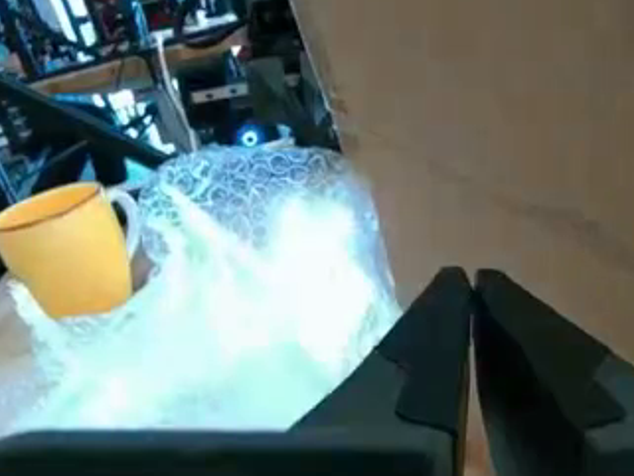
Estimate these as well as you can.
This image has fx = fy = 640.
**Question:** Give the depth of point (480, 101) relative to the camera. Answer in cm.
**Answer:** 14.7 centimeters.

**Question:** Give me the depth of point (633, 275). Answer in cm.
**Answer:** 11.8 centimeters.

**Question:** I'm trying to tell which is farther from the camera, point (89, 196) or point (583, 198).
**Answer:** Point (89, 196).

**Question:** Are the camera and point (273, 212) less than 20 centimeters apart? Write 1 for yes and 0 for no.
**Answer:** 0

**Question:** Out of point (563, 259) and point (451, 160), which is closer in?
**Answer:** Point (563, 259).

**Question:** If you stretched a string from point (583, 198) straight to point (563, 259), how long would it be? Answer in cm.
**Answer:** 2.2 centimeters.

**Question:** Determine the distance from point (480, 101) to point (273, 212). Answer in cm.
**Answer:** 39.3 centimeters.

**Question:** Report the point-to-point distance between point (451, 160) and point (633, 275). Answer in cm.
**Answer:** 7.0 centimeters.

